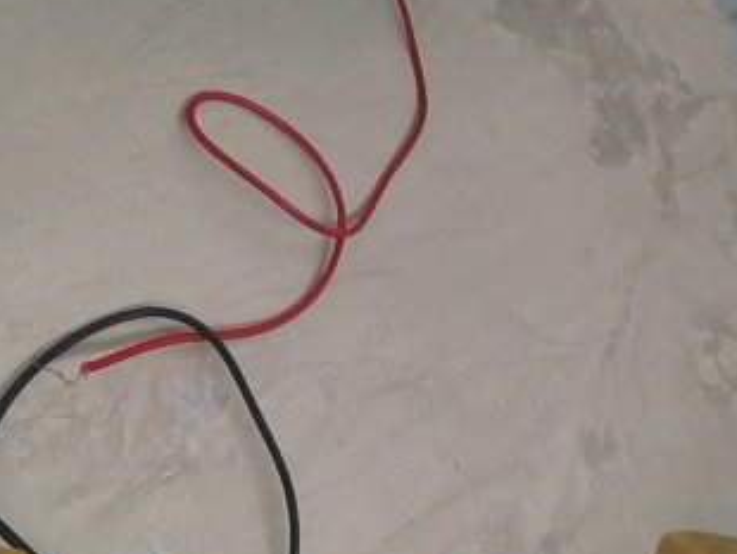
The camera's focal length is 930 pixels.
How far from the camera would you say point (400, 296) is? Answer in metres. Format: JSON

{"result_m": 0.370}

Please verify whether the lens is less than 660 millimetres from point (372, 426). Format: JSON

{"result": true}

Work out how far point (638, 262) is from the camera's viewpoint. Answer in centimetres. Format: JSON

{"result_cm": 47.7}

